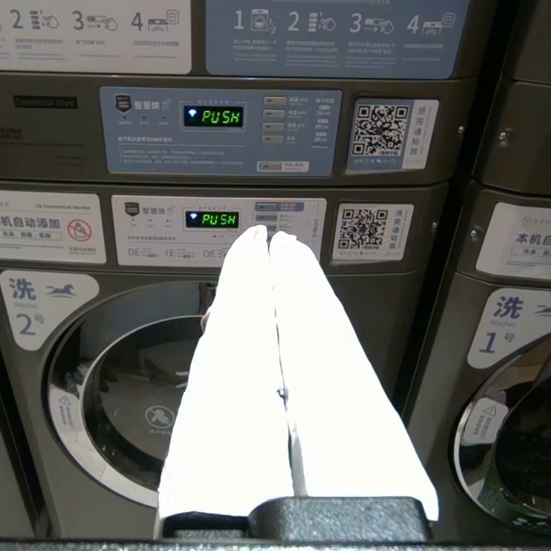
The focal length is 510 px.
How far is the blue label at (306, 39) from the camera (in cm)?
56.6
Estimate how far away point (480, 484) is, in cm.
91.9
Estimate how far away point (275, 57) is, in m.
0.559
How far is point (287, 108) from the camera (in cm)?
58.8
